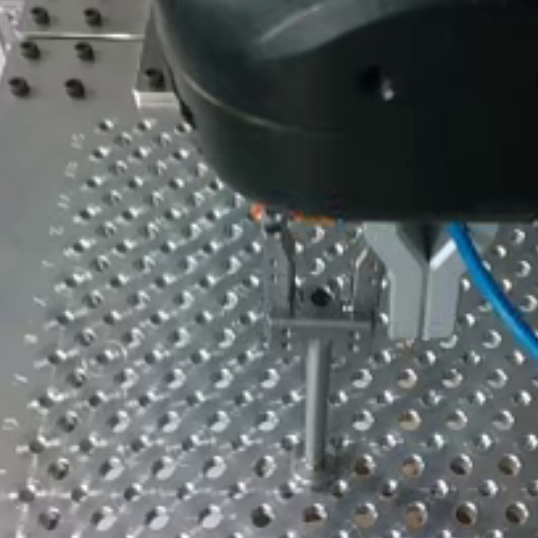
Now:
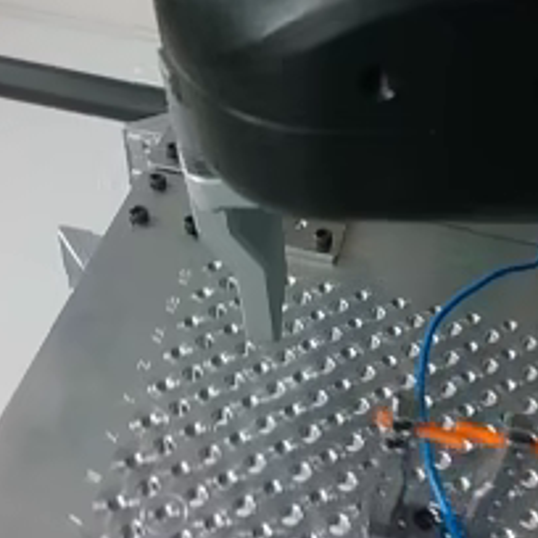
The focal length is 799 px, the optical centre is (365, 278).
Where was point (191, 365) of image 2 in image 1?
[102, 223]
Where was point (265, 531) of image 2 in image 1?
[204, 358]
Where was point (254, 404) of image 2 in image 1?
[172, 249]
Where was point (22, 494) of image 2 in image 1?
out of view
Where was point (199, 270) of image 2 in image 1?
[92, 132]
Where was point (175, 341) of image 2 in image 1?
[82, 203]
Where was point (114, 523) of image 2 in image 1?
[60, 377]
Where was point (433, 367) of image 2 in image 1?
hidden
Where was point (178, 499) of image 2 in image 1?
[116, 346]
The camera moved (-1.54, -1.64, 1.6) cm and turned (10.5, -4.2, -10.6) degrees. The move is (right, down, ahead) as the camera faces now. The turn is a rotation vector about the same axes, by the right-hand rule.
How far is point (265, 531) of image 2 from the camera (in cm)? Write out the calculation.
In image 1: (204, 358)
Lens distortion: small
With the camera's turn undone = (204, 358) rotated by (-10.5, 4.2, 10.6) degrees = (234, 481)
Disparity in y = 481 - 531 = -50 px
Pixels from centre = 481 - 278 = 203 px
Depth = (focal length * move down - pixels from centre * move ahead) / disparity = (799 * (-1.64) - 203 * 1.6) / (-50) = (-1310.36 - 324.8) / (-50) = -1635.16 / (-50) = 32.7 cm
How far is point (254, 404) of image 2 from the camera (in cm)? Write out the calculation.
In image 1: (172, 249)
Lens distortion: small
With the camera's turn undone = (172, 249) rotated by (-10.5, 4.2, 10.6) degrees = (227, 365)
Disparity in y = 365 - 404 = -39 px
Pixels from centre = 365 - 278 = 87 px
Depth = (focal length * move down - pixels from centre * move ahead) / disparity = (799 * (-1.64) - 87 * 1.6) / (-39) = (-1310.36 - 139.2) / (-39) = -1449.56 / (-39) = 37.2 cm
